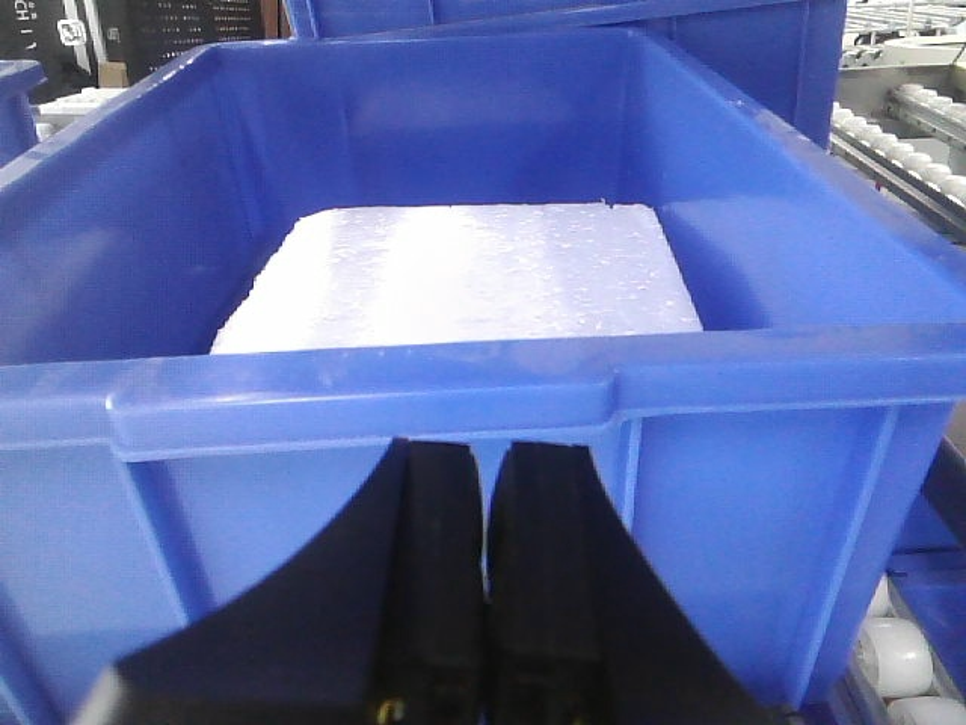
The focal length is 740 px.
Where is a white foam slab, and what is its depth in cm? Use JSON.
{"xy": [367, 275], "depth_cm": 43.2}
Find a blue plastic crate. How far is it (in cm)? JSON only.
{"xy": [762, 444], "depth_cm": 21.0}
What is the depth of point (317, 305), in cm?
40.0
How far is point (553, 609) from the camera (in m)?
0.081
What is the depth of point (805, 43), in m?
0.601
